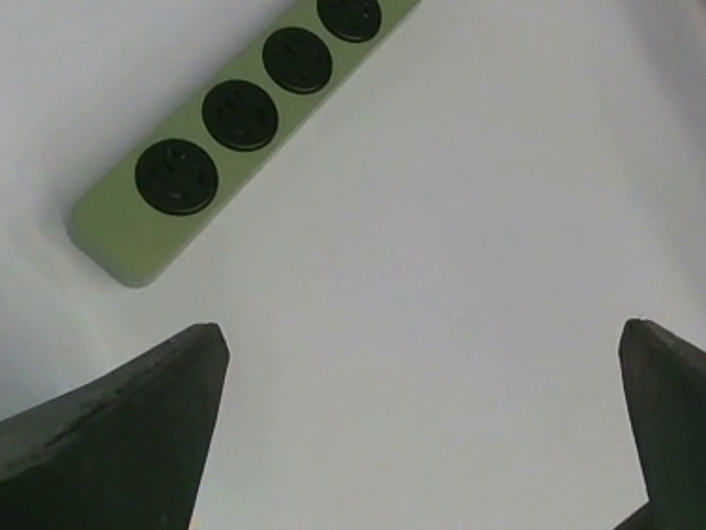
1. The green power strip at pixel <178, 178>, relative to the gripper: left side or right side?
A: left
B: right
A
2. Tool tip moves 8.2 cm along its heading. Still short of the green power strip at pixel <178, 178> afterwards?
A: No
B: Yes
B
